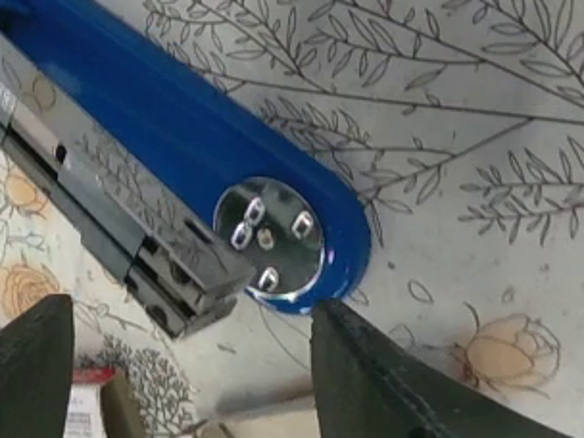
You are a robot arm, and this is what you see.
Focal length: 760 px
I want to know how far the spot at (340,227) is from the camera. I need it in mm. Format: JSON Answer: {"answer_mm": 162}
Which one is closer up, the spot at (400,402) or the spot at (154,137)? Format: JSON Answer: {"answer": "spot at (400,402)"}
How far into the scene is the spot at (398,185), counting from the camera, in mm? Format: JSON Answer: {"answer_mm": 163}
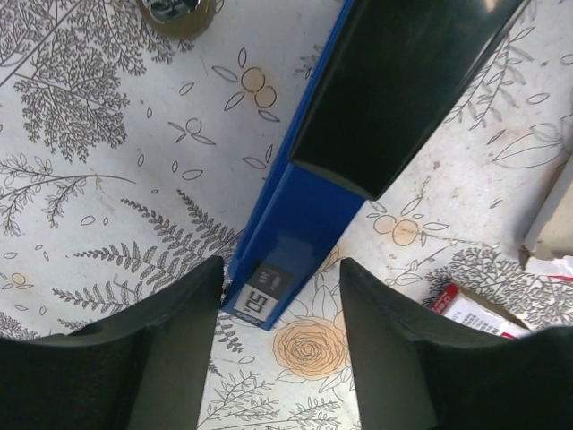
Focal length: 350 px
I want to know how far the spot at (74,53) is from the camera. I need it in mm. Format: JSON Answer: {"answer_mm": 139}
Which one is closer up, the spot at (551,210) or the spot at (414,331)? Format: JSON Answer: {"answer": "spot at (414,331)"}
How far into the scene is the spot at (69,35), counting from the camera, in mm? Format: JSON Answer: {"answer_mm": 136}
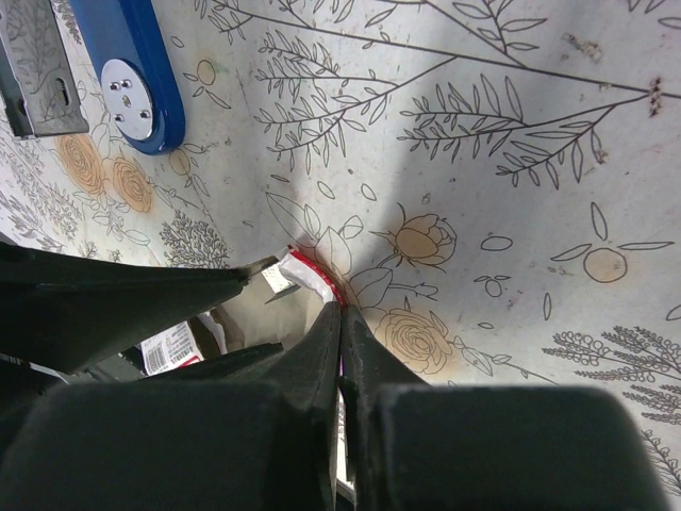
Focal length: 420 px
I want to know how far the spot at (447,42) is from the camera. I need it in mm. Format: JSON Answer: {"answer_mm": 95}
Which one is closer up, the spot at (247,217) or the spot at (543,352)? Format: JSON Answer: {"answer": "spot at (543,352)"}
How far into the scene is the spot at (60,339), counting from the camera, in mm? Format: JSON Answer: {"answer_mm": 138}
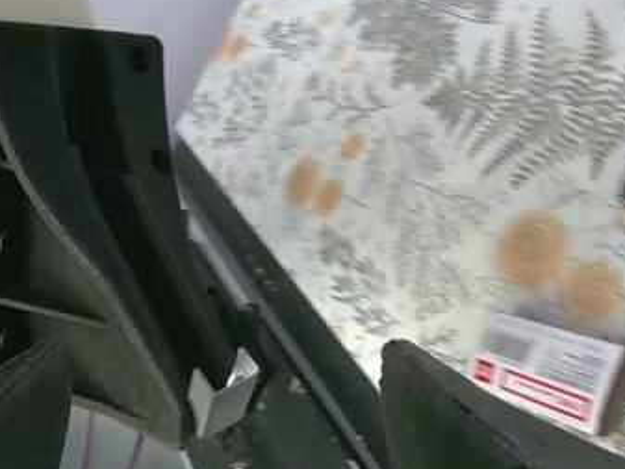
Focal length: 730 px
I want to know how far the spot at (38,453) is from the camera. I need it in mm. Format: JSON Answer: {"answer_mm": 115}
Which one is closer up, the spot at (605,228) or the spot at (286,425)? Format: JSON Answer: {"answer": "spot at (605,228)"}
How far into the scene is the spot at (271,327), counting from the camera, in mm? Format: JSON Answer: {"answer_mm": 524}
